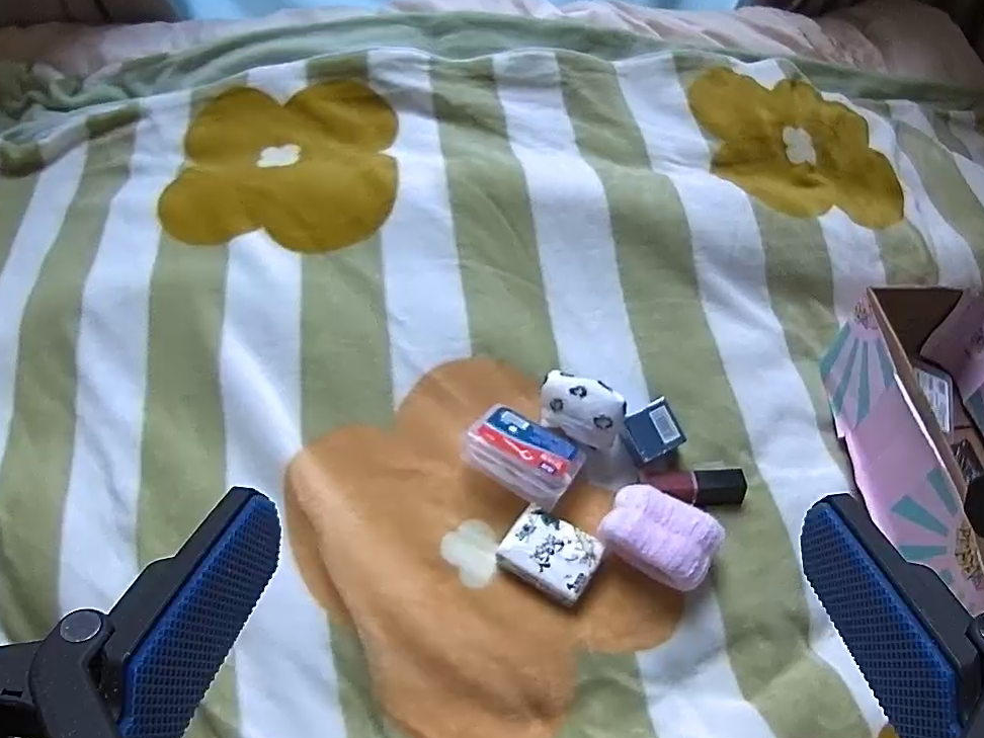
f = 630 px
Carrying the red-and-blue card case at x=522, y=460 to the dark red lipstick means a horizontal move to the right in the frame.
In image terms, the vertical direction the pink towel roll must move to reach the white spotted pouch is up.
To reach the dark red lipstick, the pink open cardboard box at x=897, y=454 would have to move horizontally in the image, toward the left.
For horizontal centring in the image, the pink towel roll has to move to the left.
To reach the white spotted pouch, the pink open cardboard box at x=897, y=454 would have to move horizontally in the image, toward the left.
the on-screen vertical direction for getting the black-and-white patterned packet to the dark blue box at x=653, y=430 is up
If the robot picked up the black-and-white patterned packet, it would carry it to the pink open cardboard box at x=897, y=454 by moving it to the right in the frame.
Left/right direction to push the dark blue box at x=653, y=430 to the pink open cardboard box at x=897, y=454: right.
